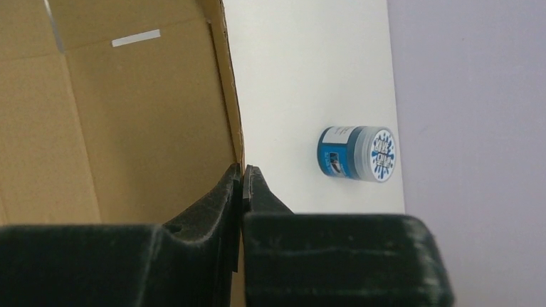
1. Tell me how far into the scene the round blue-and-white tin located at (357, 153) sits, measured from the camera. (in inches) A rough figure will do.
It's about 13 in away.
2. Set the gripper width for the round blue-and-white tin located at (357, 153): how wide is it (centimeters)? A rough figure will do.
The round blue-and-white tin located at (357, 153): about 6 cm.
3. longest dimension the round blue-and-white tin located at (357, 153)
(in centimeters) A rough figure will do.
Maybe 9 cm.
